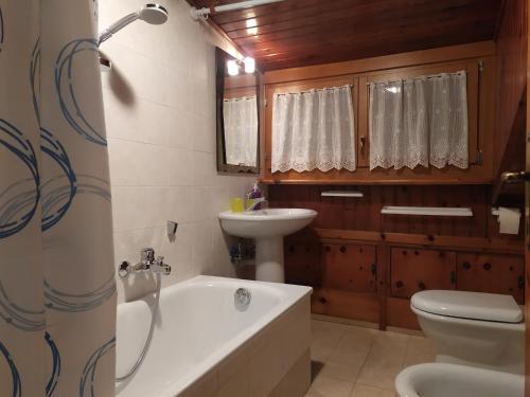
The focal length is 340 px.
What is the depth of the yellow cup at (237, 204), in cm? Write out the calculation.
Endpoints: (237, 197), (237, 212)
True size ≈ 10.7 cm
Apparent size = 212 − 197 = 15 px
Depth = focal length × true size ÷ apparent size = 340 × 10.7 ÷ 15 = 242.5 cm
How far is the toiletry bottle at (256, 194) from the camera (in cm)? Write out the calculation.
Endpoints: (255, 182), (255, 208)
True size ≈ 20.2 cm
Apparent size = 208 − 182 = 26 px
Depth = focal length × true size ÷ apparent size = 340 × 20.2 ÷ 26 = 264.2 cm
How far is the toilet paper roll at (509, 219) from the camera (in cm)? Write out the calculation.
Endpoints: (509, 208), (509, 234)
True size ≈ 15.7 cm
Apparent size = 234 − 208 = 26 px
Depth = focal length × true size ÷ apparent size = 340 × 15.7 ÷ 26 = 205.3 cm
